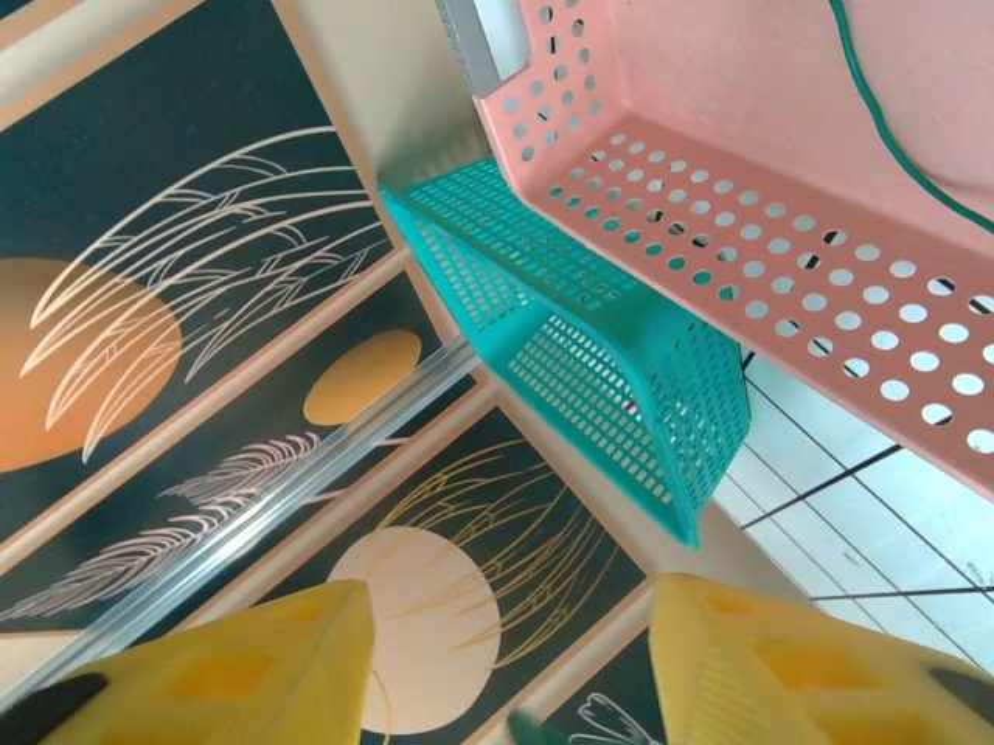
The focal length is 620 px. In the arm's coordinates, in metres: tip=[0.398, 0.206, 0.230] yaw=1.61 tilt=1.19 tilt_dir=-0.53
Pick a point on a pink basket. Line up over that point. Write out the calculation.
Pink basket: at (695, 135)
Going straight down, the gripper lands: right of the picture
Error right in the picture: about -0.100 m
Error up in the picture: about -0.184 m
Picture right, in the arm's axes = (cos(yaw), sin(yaw)) = (cos(1.61), sin(1.61)) = (-0.039, 0.999)
Picture up, in the arm's axes = (-sin(yaw), cos(yaw)) = (-0.999, -0.039)
Move = error right * picture right + error up * picture up = -0.100 * (-0.039, 0.999) + (-0.184) * (-0.999, -0.039) = (0.188, -0.093) m
New position = tip + move = (0.398, 0.206) + (0.188, -0.093) = (0.586, 0.113) m
Length of the move = sqrt(0.188^2 + (-0.093)^2) = 0.210 m
Lined up before the move (within 0.02 m)? 0.210 >= 0.02, so no
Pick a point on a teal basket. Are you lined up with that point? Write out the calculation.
Teal basket: at (640, 384)
Going straight down, the gripper lands: right of the picture
Error right in the picture: about -0.020 m
Error up in the picture: about -0.222 m
Picture right, in the arm's axes = (cos(yaw), sin(yaw)) = (cos(1.61), sin(1.61)) = (-0.039, 0.999)
Picture up, in the arm's axes = (-sin(yaw), cos(yaw)) = (-0.999, -0.039)
Move = error right * picture right + error up * picture up = -0.020 * (-0.039, 0.999) + (-0.222) * (-0.999, -0.039) = (0.223, -0.011) m
New position = tip + move = (0.398, 0.206) + (0.223, -0.011) = (0.621, 0.195) m
Length of the move = sqrt(0.223^2 + (-0.011)^2) = 0.223 m
Lined up (within 0.02 m)? 0.223 >= 0.02, so no
